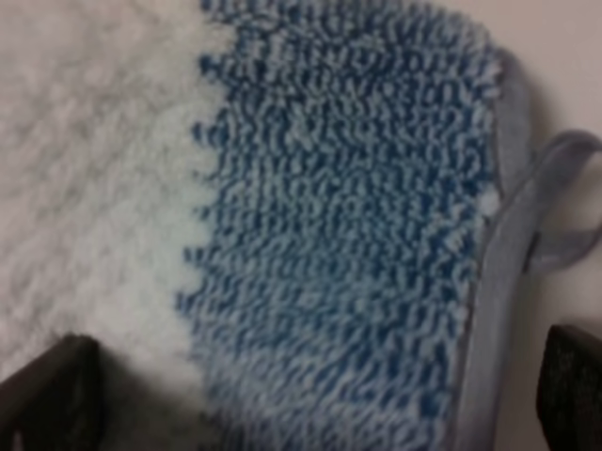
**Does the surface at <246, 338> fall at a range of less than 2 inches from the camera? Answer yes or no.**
no

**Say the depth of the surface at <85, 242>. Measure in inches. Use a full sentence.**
The z-distance from the camera to the surface at <85, 242> is 4.3 inches.

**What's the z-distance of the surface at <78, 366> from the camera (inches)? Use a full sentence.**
By my estimate, the surface at <78, 366> is 4.0 inches from the camera.

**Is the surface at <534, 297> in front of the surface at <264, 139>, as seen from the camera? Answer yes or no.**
no

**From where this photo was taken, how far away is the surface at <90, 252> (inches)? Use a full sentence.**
The distance between the lens and the surface at <90, 252> is 4.3 inches.

